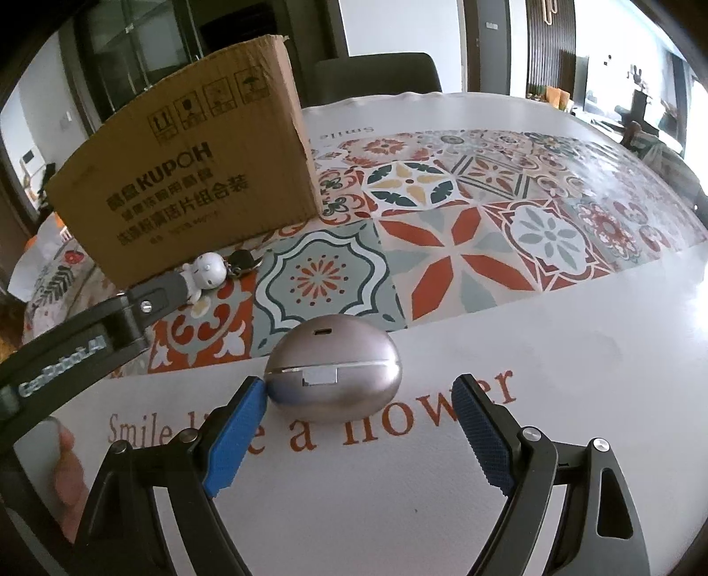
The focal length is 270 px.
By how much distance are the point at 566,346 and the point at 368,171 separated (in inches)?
9.23

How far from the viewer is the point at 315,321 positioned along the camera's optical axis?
0.125 m

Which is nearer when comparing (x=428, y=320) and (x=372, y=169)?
(x=428, y=320)

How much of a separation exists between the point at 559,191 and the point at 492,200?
3.83 inches

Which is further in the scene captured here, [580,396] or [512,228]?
[512,228]

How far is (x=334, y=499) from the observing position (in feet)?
0.329

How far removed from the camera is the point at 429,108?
393mm

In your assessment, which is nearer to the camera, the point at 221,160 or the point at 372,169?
the point at 221,160

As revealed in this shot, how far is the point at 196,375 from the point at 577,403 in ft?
0.731

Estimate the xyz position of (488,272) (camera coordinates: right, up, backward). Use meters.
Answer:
(0.084, 0.021, -0.160)

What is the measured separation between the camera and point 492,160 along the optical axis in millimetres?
250

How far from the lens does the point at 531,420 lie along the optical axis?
4.16 inches

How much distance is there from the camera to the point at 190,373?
0.147m

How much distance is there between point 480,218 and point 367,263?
0.326 ft

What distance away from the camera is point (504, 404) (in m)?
0.113

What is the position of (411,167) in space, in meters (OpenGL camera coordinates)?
(0.054, 0.140, -0.250)

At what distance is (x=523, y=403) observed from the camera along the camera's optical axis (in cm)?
11.2

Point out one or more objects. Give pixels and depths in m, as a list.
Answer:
- earbud case [333,380]: 0.105 m
